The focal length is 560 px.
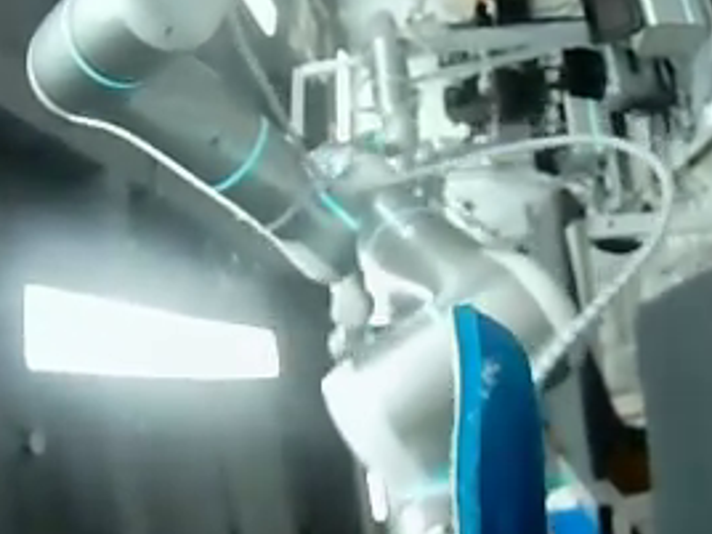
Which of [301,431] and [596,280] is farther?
[301,431]

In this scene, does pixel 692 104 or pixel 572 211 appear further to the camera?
pixel 692 104

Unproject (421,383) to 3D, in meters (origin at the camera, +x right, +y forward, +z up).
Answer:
(0.039, 0.332, -0.070)

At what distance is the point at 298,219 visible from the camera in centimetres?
62.4

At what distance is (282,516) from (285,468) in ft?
1.510

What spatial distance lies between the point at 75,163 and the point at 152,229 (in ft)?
2.629

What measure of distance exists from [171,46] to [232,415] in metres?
4.323

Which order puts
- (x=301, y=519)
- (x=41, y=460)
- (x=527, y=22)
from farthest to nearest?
(x=301, y=519), (x=41, y=460), (x=527, y=22)

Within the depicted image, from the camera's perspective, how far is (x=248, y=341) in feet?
12.812

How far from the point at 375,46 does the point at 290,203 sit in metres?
1.380

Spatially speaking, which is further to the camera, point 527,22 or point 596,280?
point 527,22

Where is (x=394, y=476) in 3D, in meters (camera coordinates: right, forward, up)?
(0.021, 0.338, -0.132)

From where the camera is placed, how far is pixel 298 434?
210.63 inches

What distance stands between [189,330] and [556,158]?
2547 millimetres

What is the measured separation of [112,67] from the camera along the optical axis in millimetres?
413

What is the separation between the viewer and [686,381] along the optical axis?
45.9cm

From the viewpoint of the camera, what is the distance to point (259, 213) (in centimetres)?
61.1

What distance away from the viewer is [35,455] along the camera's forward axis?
8.171 feet

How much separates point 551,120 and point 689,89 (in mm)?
1904

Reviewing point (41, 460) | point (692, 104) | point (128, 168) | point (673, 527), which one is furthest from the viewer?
point (128, 168)

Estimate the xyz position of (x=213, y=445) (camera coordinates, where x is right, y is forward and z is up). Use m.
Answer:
(-1.144, 4.094, -1.302)

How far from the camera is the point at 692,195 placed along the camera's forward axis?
6.492 feet

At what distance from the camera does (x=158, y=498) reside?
333.8cm
